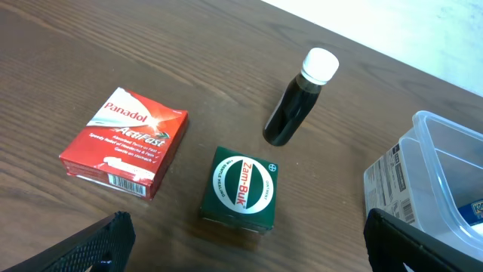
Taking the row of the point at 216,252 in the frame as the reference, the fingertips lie above it.
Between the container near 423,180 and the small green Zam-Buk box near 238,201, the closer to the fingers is the small green Zam-Buk box.
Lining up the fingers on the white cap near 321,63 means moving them 7.0 cm right and 3.5 cm up.
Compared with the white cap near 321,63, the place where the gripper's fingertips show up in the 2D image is lower.
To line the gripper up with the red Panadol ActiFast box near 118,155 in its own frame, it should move 9.8 cm left and 2.6 cm down.
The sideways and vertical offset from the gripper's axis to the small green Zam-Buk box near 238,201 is 0.3 cm left and 6.7 cm down.
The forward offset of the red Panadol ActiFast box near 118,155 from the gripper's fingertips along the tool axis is 9.6 cm.
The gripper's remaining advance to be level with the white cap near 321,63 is 15.4 cm.
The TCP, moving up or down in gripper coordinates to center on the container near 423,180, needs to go 5.5 cm down.
